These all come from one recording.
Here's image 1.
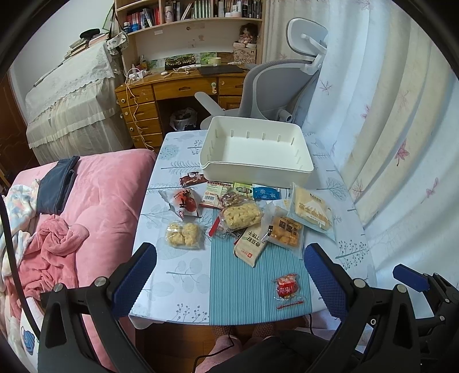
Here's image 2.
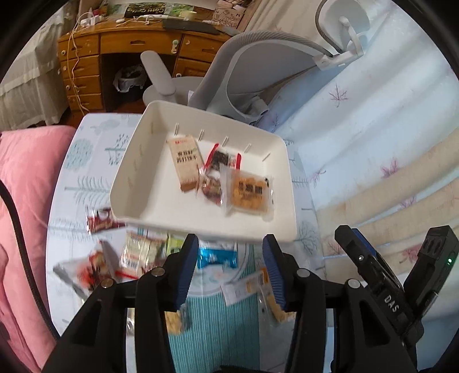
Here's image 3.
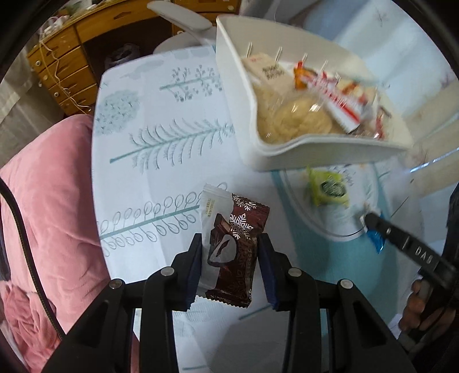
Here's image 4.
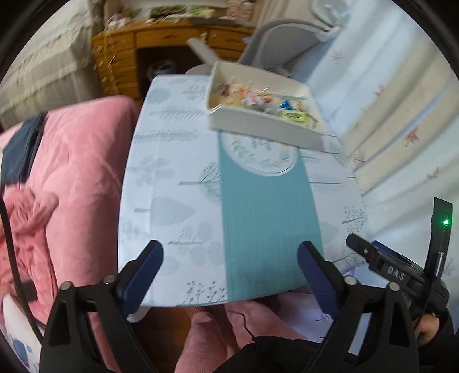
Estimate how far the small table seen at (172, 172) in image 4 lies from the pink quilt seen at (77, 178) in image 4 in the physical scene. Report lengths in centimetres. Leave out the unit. 38.9
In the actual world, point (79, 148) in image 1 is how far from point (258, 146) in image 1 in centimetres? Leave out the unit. 174.0
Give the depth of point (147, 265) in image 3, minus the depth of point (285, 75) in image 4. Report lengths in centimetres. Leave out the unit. -47.6
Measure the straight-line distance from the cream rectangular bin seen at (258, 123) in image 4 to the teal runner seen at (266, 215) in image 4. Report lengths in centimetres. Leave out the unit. 21.1
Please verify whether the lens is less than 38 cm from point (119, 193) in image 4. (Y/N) N
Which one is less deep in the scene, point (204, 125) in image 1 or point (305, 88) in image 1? point (305, 88) in image 1
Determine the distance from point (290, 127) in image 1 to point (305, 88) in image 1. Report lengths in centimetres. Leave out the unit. 41.3
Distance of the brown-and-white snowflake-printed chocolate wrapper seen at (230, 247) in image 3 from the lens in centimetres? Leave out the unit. 10.4
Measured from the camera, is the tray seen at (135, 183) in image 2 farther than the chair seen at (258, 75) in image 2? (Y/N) N
